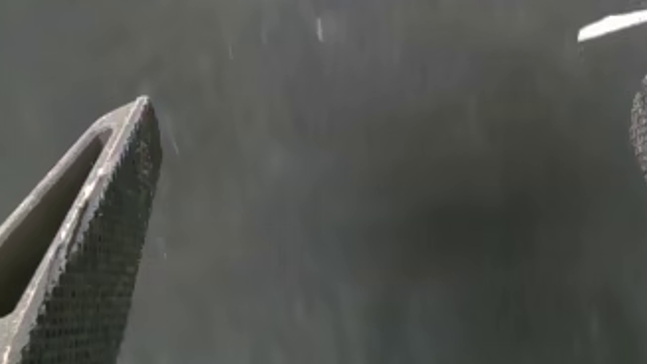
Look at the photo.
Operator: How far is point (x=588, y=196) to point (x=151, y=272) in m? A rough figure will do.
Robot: 0.23
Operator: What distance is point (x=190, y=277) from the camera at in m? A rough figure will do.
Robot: 0.34
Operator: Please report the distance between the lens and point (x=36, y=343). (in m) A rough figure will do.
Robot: 0.08
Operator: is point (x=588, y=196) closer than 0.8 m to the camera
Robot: yes
